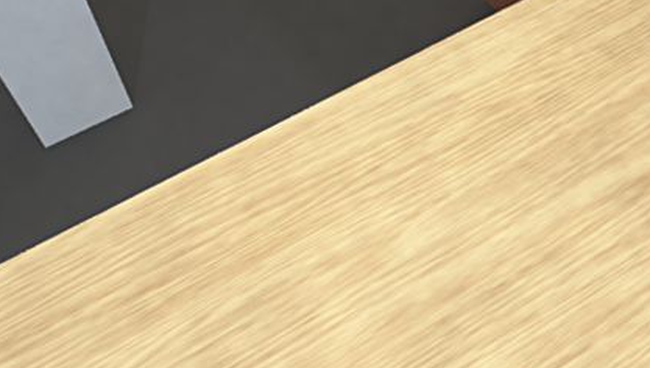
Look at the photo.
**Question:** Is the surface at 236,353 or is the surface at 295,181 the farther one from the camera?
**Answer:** The surface at 295,181

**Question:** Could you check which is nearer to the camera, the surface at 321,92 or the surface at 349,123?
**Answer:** The surface at 349,123

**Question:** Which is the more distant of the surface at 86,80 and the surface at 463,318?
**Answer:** The surface at 86,80

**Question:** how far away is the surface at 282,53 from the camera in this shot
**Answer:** ~199.5 cm

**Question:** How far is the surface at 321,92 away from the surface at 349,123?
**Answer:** ~133.7 cm

